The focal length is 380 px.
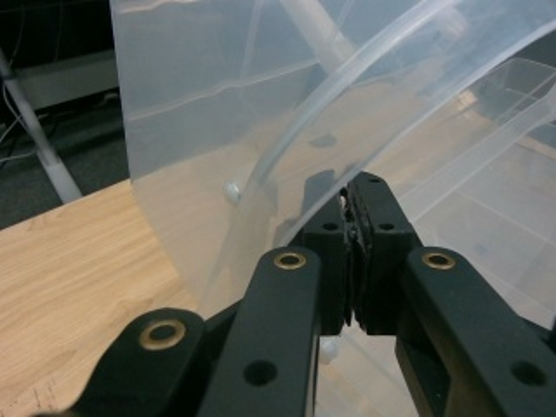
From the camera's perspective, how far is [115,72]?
5.266 feet

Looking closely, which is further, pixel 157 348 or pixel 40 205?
pixel 40 205

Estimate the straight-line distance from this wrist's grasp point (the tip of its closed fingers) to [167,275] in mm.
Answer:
292

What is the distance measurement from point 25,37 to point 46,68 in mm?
232

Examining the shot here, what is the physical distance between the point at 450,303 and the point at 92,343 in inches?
12.74

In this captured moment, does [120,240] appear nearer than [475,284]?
No

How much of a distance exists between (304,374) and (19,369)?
33.6 centimetres

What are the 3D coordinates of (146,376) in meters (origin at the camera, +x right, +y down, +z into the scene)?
(-0.018, 0.024, 0.055)

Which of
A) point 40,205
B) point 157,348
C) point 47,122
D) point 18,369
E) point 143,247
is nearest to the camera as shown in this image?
point 157,348

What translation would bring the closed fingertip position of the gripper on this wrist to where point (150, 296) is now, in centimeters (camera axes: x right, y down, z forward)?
(-12.8, 8.3, 24.2)

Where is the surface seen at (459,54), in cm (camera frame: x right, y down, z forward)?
(3.8, -3.2, 7.6)

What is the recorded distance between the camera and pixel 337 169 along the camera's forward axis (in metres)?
0.089

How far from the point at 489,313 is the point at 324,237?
1.46 inches

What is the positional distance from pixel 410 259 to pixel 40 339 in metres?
0.341

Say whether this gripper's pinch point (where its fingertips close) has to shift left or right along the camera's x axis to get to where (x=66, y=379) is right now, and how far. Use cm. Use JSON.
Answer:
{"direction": "left", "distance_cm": 17.2}

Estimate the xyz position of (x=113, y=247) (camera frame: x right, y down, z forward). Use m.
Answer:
(-0.163, 0.039, 0.394)

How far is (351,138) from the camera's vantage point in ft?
0.281

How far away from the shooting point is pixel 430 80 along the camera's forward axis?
78mm

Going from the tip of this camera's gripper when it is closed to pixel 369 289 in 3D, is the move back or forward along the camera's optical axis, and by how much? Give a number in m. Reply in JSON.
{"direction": "back", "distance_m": 0.020}

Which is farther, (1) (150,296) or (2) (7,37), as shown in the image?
(2) (7,37)

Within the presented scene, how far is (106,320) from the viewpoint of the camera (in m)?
0.332

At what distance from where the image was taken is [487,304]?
0.063 metres

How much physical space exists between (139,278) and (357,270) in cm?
31.4

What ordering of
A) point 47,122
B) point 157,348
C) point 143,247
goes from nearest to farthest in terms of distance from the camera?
point 157,348, point 143,247, point 47,122

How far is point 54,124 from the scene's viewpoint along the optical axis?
189.2 cm

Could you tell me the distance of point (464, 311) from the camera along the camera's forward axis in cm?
6.2

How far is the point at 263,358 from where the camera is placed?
0.055 meters
